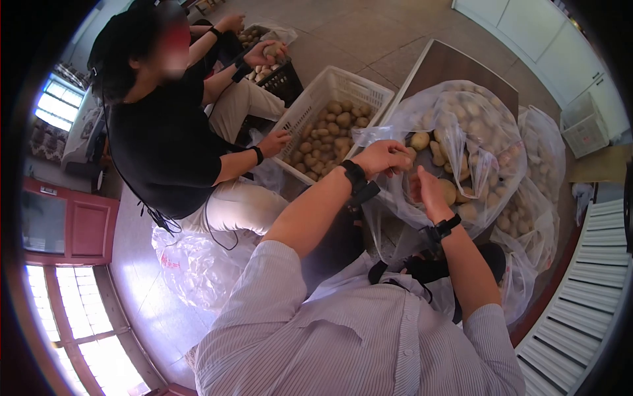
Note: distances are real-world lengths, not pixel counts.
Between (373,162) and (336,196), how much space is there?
0.379ft

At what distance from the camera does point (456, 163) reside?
50.9 centimetres

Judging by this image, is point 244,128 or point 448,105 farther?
point 244,128

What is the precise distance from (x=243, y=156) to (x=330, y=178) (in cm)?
32.0

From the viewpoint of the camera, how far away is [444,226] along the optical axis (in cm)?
39.3

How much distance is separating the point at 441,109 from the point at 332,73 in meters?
0.49

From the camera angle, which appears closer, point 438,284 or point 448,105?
point 438,284

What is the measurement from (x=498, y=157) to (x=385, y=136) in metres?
0.44

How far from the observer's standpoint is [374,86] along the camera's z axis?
69.1 cm

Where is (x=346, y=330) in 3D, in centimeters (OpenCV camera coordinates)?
(1.8, 14.5, 20.8)

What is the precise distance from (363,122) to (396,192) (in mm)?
452

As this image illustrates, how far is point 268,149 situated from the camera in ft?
2.15

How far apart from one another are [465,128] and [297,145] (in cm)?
71.5

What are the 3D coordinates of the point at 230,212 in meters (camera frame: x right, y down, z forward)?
(-0.269, 0.014, 0.493)

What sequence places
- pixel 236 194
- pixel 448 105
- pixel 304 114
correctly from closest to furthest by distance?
1. pixel 236 194
2. pixel 448 105
3. pixel 304 114

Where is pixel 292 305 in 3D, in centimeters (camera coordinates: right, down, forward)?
(-5.2, 13.1, 24.7)

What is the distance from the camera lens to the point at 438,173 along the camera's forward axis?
2.024 ft

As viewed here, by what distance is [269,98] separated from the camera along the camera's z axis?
744mm

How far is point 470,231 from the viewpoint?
54.7cm

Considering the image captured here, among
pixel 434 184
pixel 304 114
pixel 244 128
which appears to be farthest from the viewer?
pixel 244 128

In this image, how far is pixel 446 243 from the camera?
40.3 cm

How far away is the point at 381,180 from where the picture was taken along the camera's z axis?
0.62m
